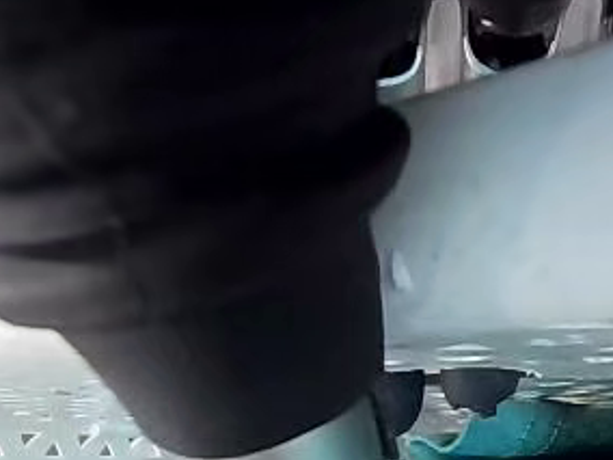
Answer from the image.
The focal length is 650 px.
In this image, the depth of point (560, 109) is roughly 0.058 metres.
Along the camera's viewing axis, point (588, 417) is 0.142 metres out.
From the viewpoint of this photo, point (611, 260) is 0.058 metres away.
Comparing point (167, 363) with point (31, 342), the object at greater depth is point (31, 342).
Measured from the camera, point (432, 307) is 0.070 metres away.
